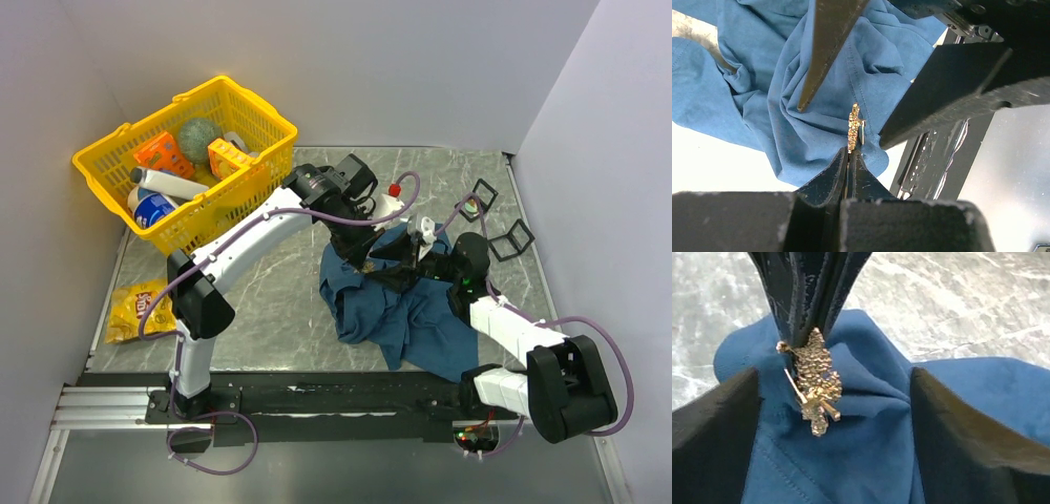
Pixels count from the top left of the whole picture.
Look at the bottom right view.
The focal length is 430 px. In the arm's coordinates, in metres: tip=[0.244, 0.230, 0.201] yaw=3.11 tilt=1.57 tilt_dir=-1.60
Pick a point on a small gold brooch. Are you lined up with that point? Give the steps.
Small gold brooch: at (816, 380)
Spot straight below the gripper: (833, 376)
Offset right in the picture ≈ -0.005 m
Offset up in the picture ≈ -0.004 m
Picture right, in the arm's axes = (cos(yaw), sin(yaw)) = (cos(3.11), sin(3.11)) = (-1.000, 0.032)
Picture up, in the arm's axes = (-sin(yaw), cos(yaw)) = (-0.032, -1.000)
Move = offset right × picture right + offset up × picture up = -0.005 × (-1.000, 0.032) + (-0.004) × (-0.032, -1.000) = (0.005, 0.004) m
Goal = tip + move = (0.244, 0.230) + (0.005, 0.004) = (0.249, 0.234) m
Distance to move = √(0.005² + 0.004²) = 0.006 m
Lined up (within 0.02 m)? 0.006 < 0.02, so yes
